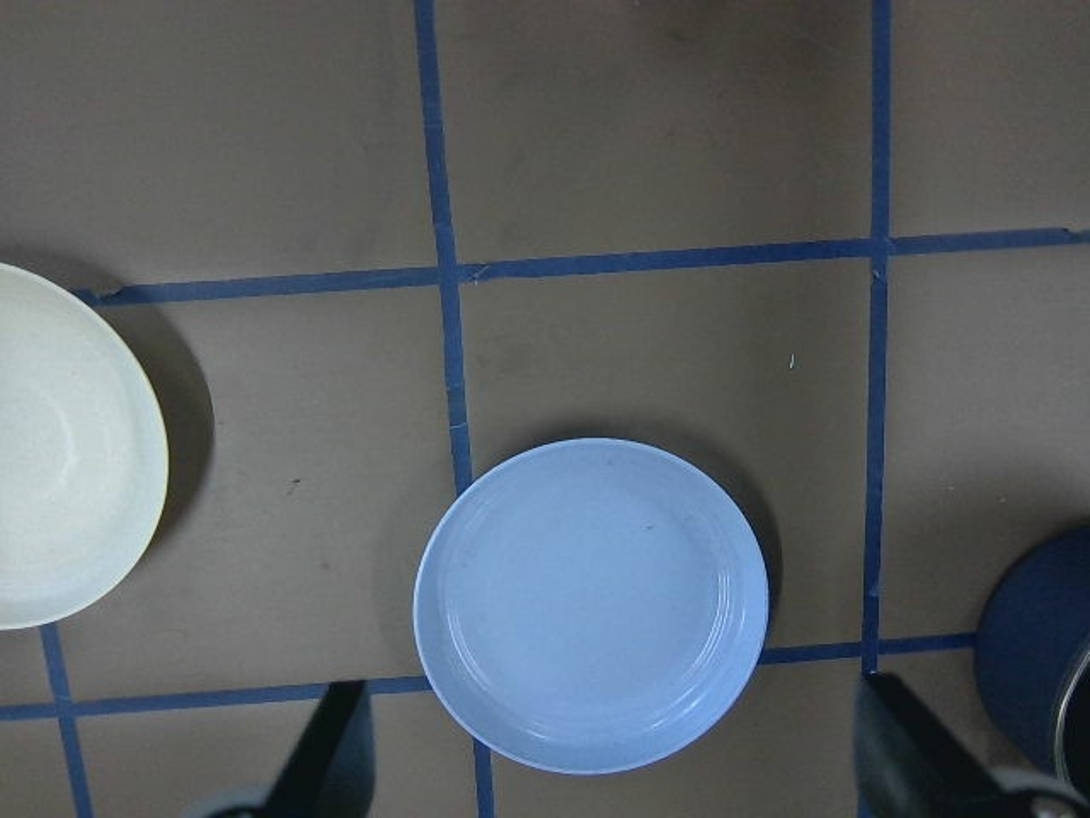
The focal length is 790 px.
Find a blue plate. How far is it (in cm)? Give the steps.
Location: (591, 600)
Edges: (414, 605), (767, 605)
Apparent span = 767 − 414 = 353 px
Real span ≈ 20.1 cm
Distance from the camera = focal length × real span ÷ apparent span = 790 × 20.1 ÷ 353 = 45.0 cm
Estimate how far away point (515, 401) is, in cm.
44.9
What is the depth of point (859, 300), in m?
0.445
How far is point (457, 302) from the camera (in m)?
0.437
